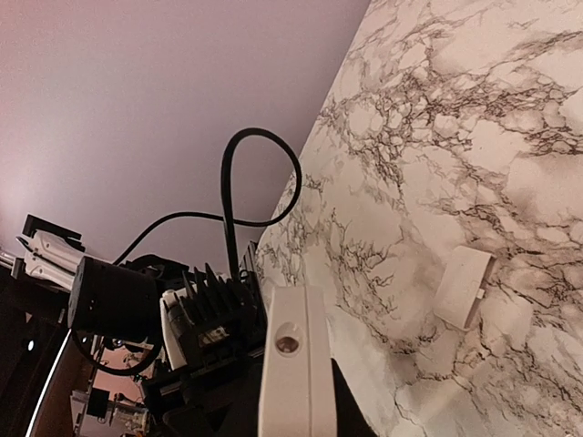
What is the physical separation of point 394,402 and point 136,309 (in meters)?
0.212

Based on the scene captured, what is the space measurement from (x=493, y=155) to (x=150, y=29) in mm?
655

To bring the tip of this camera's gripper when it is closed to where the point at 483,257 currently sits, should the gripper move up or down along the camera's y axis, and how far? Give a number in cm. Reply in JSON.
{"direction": "up", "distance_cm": 2.4}

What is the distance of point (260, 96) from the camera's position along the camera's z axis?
64.0 centimetres

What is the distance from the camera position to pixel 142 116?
60.6 centimetres

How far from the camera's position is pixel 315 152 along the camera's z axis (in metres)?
0.566

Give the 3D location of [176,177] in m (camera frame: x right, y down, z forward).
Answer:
(-0.242, -0.088, 0.671)

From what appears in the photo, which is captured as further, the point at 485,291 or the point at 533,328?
the point at 485,291

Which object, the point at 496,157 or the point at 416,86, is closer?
the point at 496,157

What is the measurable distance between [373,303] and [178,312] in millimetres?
223

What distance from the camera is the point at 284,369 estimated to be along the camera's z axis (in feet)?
0.204

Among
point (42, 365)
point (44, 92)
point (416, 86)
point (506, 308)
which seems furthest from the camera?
point (42, 365)

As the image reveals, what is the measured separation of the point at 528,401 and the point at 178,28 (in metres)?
0.754

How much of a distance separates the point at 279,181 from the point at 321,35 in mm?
350

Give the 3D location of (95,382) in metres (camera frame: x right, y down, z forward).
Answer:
(-2.185, 1.923, 2.819)

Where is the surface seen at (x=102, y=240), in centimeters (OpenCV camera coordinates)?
(-45.3, 6.1, 69.2)

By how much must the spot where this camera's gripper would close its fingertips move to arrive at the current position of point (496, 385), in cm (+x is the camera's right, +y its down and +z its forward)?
(12.8, 5.3, 5.0)

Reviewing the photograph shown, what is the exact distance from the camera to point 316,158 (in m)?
0.550

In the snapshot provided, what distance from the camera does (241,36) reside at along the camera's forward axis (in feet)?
1.924

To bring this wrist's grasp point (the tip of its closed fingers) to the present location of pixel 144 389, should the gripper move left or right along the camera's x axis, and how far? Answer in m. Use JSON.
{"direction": "left", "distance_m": 0.083}

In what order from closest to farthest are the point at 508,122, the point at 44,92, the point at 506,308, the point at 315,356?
the point at 315,356 → the point at 506,308 → the point at 508,122 → the point at 44,92

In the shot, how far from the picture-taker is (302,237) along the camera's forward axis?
0.498 m

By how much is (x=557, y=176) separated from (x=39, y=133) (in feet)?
2.852

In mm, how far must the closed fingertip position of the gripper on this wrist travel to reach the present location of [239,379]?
82

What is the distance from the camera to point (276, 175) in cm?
71.1

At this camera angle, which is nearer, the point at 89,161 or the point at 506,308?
the point at 506,308

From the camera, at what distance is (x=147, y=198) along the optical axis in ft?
2.219
